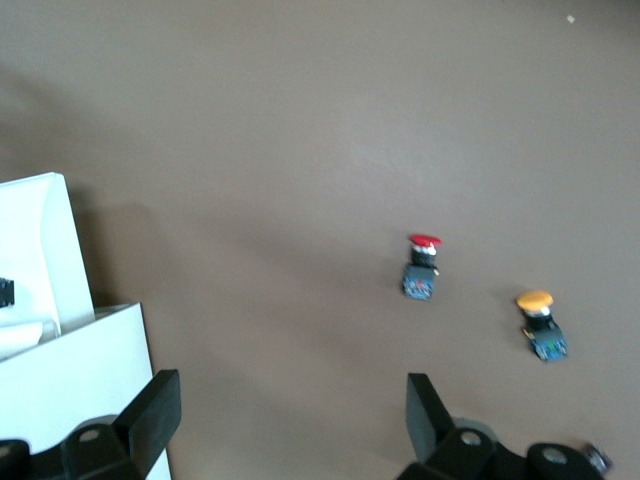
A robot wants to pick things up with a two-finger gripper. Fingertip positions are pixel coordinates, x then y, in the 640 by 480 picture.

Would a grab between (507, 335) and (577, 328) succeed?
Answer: Yes

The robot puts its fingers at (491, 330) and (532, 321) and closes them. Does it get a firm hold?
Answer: No

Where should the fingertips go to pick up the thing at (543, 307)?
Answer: [[515, 331], [561, 318]]

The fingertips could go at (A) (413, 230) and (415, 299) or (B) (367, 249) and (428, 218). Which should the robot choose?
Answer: A

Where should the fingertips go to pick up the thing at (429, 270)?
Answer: [[398, 261], [444, 269]]

